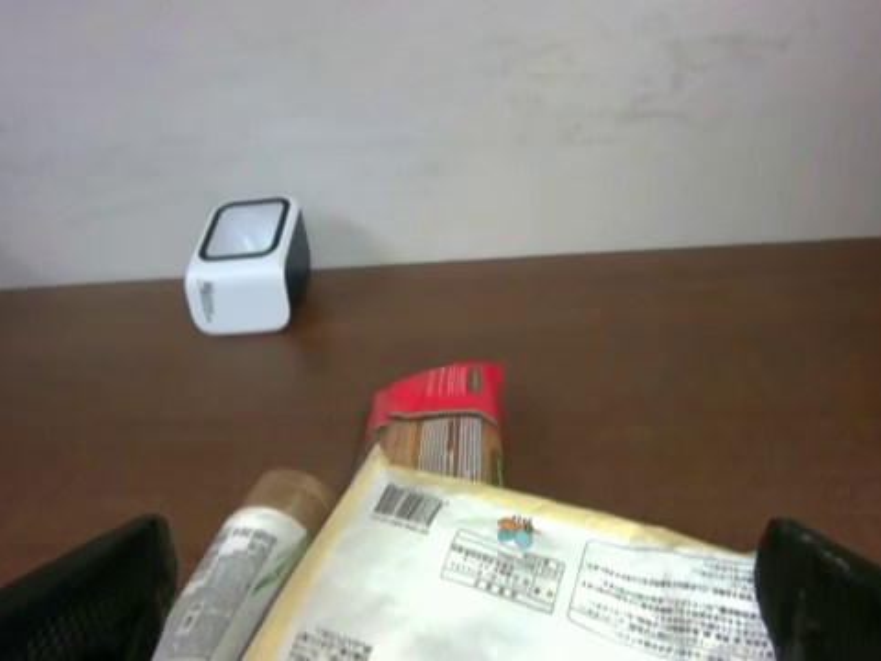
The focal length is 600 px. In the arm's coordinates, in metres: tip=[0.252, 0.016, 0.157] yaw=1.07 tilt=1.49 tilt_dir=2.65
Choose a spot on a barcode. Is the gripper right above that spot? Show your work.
Barcode: pixel (408, 505)
Going straight down, the gripper lands: below the image
Offset right in the image ~ -0.033 m
Offset up in the image ~ 0.106 m
Image right, in the arm's axes = (cos(yaw), sin(yaw)) = (cos(1.07), sin(1.07)) = (0.480, 0.877)
Image up, in the arm's axes = (-sin(yaw), cos(yaw)) = (-0.877, 0.480)
Move = offset right * image right + offset up * image up = -0.033 * (0.480, 0.877) + 0.106 * (-0.877, 0.480) = (-0.109, 0.022) m
New position = tip + move = (0.252, 0.016) + (-0.109, 0.022) = (0.143, 0.038) m
Distance to move = sqrt((-0.109)**2 + 0.022**2) = 0.111 m
Lined up (within 0.02 m)? 0.111 >= 0.02, so no
